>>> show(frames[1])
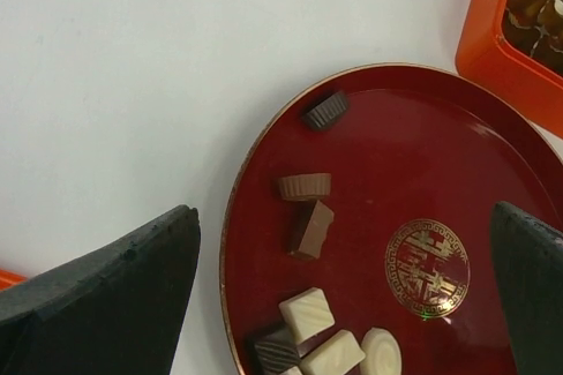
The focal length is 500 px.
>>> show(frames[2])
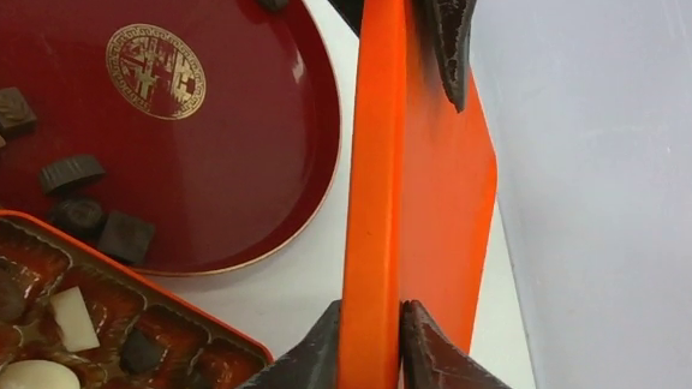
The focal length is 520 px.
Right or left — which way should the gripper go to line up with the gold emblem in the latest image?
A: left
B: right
A
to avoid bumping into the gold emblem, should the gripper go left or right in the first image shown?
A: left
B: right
A
